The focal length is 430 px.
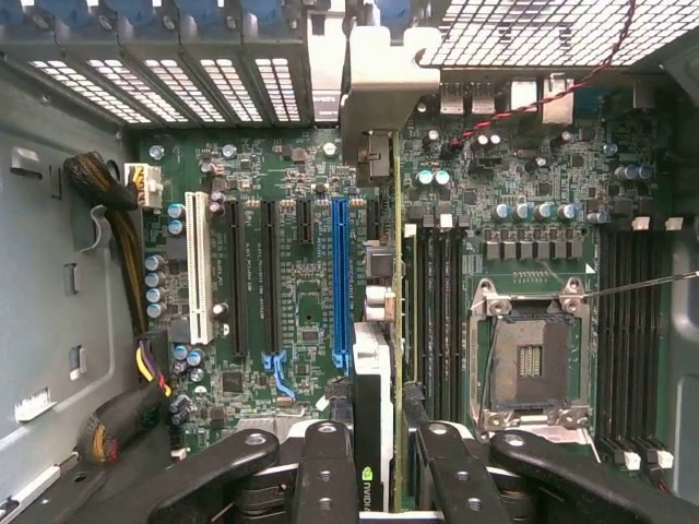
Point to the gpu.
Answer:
[371, 382]

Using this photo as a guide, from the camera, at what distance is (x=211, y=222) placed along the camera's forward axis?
25.2 centimetres

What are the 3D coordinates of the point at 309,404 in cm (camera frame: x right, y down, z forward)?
(-2.4, 8.3, 26.1)

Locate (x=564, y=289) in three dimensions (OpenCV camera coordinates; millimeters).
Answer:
(133, 14, 264)

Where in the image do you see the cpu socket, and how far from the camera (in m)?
(530, 354), 0.265 m

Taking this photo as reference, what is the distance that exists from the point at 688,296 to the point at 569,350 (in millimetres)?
79

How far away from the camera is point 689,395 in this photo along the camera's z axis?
0.258 metres

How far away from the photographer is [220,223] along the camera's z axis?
0.828ft

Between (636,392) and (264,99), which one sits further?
(636,392)

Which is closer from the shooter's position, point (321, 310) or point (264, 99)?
point (264, 99)

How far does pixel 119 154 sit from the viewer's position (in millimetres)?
240

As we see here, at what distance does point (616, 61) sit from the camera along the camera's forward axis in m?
0.216

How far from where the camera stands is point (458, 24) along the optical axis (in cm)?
17.6

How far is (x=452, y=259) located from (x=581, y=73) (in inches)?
4.71

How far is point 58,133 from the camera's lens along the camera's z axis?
186 mm

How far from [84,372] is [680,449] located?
345 millimetres

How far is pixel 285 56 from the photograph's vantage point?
154mm

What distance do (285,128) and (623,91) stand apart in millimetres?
194

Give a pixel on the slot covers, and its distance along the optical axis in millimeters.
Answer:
(165,82), 177 millimeters
